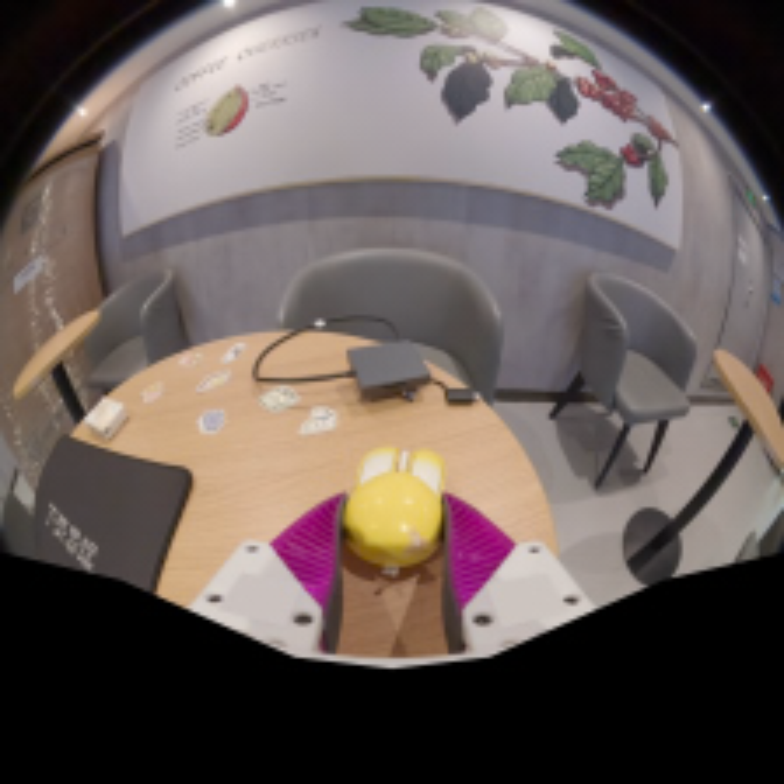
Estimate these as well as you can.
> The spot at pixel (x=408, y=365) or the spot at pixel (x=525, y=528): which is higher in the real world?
It's the spot at pixel (x=408, y=365).
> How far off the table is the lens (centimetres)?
The camera is at 18.9 cm.
